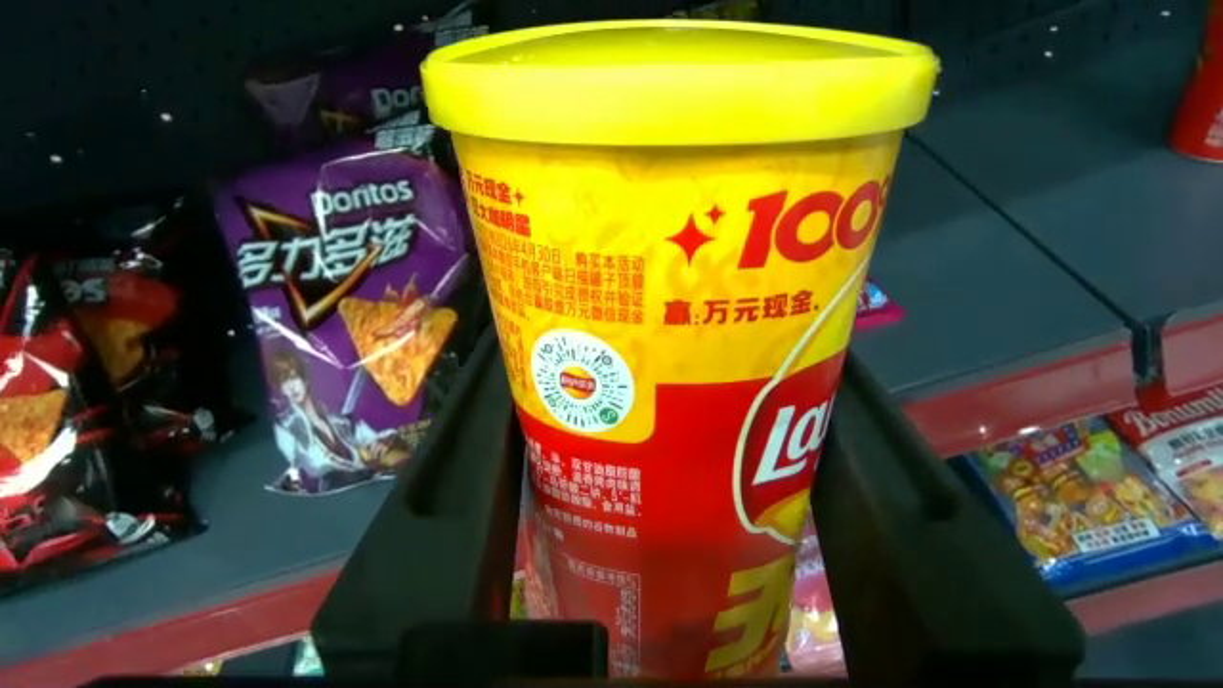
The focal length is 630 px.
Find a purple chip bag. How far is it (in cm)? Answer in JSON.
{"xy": [341, 220], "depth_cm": 40.6}
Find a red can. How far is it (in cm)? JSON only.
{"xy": [1187, 130], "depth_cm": 43.1}
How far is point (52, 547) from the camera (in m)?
0.43
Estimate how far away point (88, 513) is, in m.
0.43
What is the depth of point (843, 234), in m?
0.07
